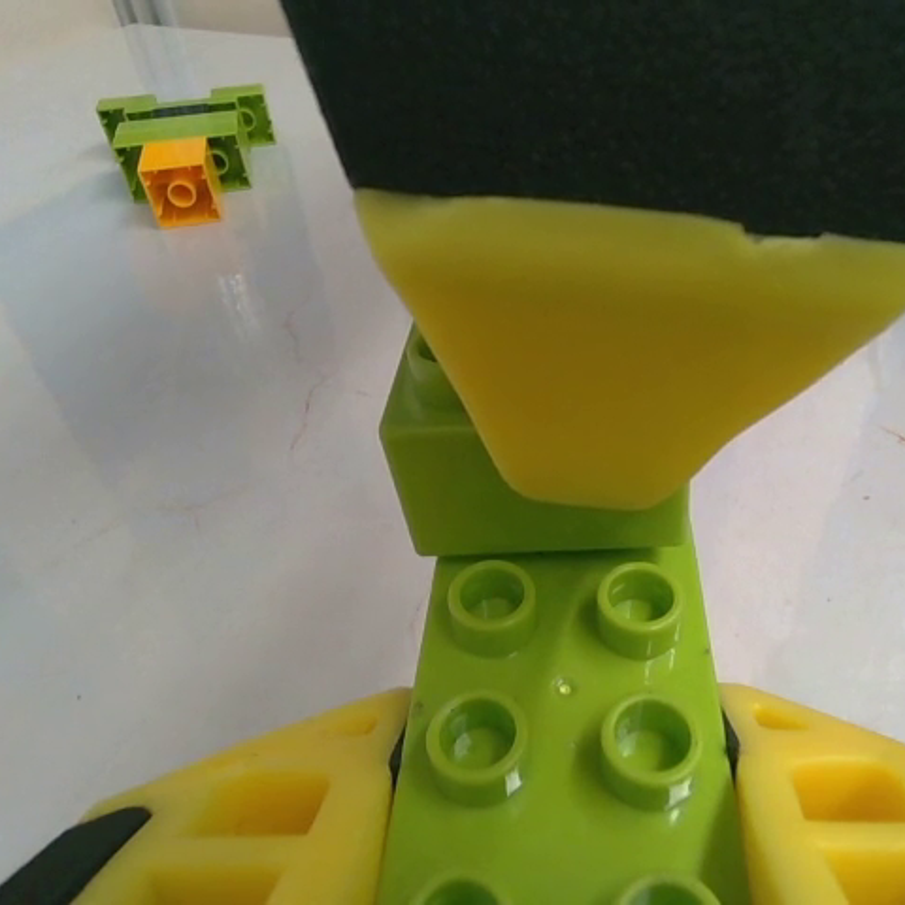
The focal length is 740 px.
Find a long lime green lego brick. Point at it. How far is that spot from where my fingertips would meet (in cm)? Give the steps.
Where the fingertips would meet: pixel (565, 727), depth ≈ 9.4 cm
Long lime green lego brick: pixel (566, 777), depth ≈ 6.7 cm
Ahead = object depth - fingertip depth = 6.7 - 9.4 = -2.7 cm
Right of the fingertips ≈ 0.0 cm
Down from the fingertips ≈ -0.5 cm
Distance = √(ahead² + right² + down²) = √((-2.7)² + 0.0² + (-0.5)²) = 2.7 cm
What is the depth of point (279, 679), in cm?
19.3
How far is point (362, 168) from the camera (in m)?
0.041
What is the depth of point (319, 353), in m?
0.301
